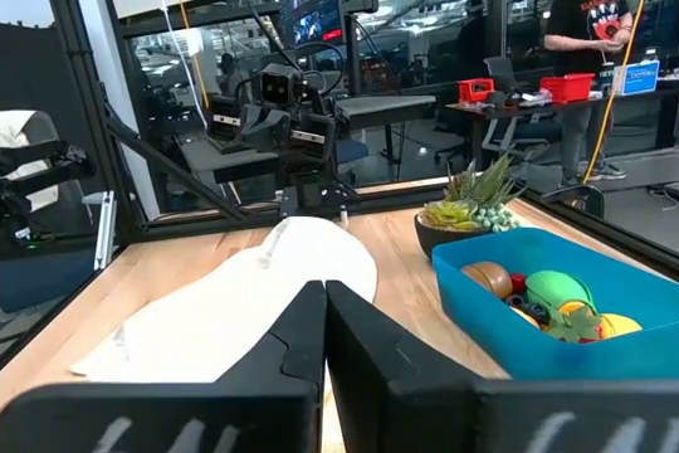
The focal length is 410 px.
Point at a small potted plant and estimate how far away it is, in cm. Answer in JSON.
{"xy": [470, 214], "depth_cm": 49.0}
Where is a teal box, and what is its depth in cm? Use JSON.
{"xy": [635, 295], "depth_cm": 33.3}
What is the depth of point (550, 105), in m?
2.24
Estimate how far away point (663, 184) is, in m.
3.06
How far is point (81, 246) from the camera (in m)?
0.79
